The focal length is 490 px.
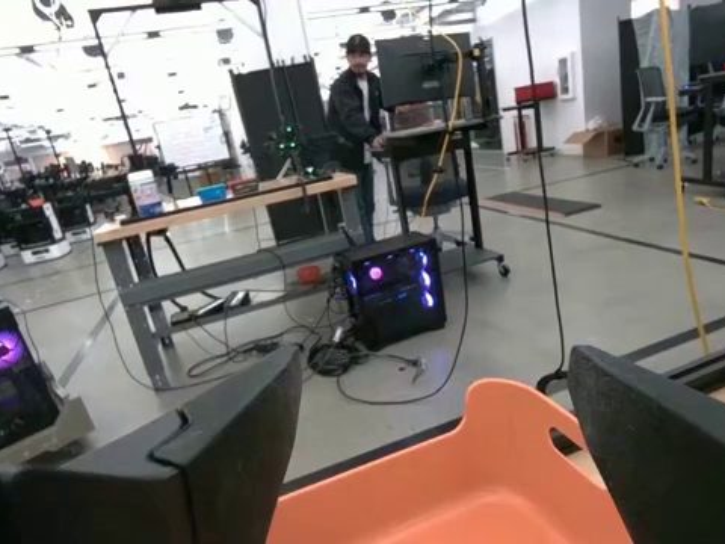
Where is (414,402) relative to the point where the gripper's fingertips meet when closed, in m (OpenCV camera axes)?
(0.163, 0.423, 1.539)

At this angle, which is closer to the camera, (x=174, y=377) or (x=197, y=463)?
(x=197, y=463)

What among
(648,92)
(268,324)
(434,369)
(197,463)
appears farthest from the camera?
(648,92)

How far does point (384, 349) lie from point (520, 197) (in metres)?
2.395

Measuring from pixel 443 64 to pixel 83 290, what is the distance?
2.873m

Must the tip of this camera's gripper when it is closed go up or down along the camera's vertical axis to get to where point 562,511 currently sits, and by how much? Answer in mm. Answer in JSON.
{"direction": "down", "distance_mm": 117}

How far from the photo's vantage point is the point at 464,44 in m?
2.231

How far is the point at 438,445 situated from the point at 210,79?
437.3 cm

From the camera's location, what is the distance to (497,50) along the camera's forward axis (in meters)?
4.590

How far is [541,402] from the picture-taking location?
0.876 ft

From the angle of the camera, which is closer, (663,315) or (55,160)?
(663,315)

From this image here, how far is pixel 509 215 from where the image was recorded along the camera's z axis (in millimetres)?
3616

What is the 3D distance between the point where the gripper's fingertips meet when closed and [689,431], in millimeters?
52

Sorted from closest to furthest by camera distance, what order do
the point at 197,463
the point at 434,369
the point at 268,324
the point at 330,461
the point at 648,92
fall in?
1. the point at 197,463
2. the point at 330,461
3. the point at 434,369
4. the point at 268,324
5. the point at 648,92

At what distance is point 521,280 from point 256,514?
250.6 cm

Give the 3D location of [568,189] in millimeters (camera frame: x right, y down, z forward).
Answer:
(1662, -662, 3847)

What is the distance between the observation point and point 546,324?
198.0 centimetres

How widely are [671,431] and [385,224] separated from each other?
2.909 meters

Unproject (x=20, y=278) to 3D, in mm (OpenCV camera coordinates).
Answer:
(-2810, 57, 4141)

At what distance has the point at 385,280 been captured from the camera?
2003 mm

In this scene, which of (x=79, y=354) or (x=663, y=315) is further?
(x=79, y=354)

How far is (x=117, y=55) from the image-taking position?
3930 millimetres

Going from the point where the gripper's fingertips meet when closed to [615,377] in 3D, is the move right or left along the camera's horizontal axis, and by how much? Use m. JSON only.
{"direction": "right", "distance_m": 0.030}

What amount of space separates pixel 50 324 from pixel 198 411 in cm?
349.6

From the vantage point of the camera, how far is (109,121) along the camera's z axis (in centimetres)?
430.8

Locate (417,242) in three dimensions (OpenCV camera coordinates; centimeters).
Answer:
(23.1, -12.2, 202.2)

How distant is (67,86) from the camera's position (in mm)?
4177
